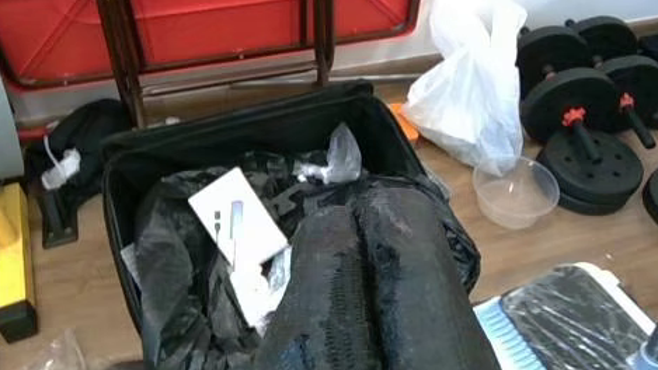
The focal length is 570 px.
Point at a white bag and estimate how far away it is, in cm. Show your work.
Location: (472, 91)
Opposite edges: (421, 76), (520, 90)
Apparent size = sqrt((520 - 421)^2 + (90 - 76)^2) = 100 px
Physical size ≈ 21.1 cm
Depth = focal length * physical size / apparent size = 570 * 21.1 / 100 = 120.3 cm
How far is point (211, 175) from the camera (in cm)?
96.4
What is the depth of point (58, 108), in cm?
124.7
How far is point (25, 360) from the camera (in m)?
0.944
